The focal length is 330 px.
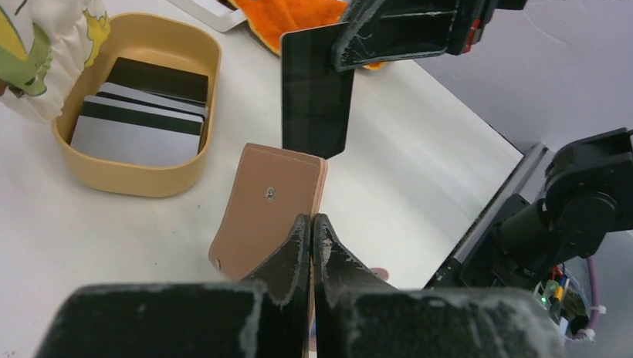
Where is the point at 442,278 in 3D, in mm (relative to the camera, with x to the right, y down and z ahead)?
(120, 94, 315)

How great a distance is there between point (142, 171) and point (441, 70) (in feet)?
1.884

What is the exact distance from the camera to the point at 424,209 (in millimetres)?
365

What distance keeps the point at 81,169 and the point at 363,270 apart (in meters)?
0.218

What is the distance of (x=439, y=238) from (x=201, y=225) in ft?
0.777

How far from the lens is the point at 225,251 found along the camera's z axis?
0.170m

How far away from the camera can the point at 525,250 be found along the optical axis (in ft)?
1.088

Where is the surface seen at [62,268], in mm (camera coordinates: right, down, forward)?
(-160, 56, 207)

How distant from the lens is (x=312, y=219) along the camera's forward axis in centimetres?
14.7

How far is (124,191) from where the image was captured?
24.0 centimetres

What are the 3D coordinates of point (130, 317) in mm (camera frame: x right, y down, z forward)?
(-18, 13, 31)

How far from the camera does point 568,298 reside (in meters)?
0.359

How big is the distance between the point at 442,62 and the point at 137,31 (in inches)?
20.84

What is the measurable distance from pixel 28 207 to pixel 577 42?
685mm

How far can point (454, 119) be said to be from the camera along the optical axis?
514mm

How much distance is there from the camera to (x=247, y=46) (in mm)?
427

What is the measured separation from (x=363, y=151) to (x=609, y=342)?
326 mm

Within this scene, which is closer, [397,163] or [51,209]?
[51,209]

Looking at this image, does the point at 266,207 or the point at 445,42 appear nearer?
the point at 266,207

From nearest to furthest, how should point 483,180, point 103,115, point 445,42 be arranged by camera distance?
point 445,42
point 103,115
point 483,180

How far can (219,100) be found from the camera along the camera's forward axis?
0.349 meters

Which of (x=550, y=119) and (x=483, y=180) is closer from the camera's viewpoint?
(x=483, y=180)

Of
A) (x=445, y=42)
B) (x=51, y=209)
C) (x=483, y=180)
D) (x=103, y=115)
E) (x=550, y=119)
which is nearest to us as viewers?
(x=445, y=42)
